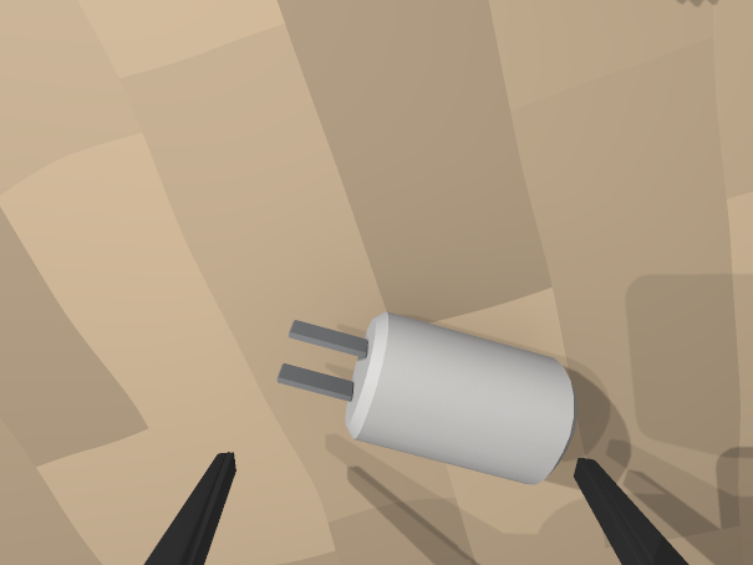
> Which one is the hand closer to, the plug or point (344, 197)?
The plug is the nearer one.
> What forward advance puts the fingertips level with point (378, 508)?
I'd say 0.9 inches.
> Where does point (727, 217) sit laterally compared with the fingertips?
Roughly 3.0 inches to the right.
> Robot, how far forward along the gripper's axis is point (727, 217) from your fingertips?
0.9 inches forward.
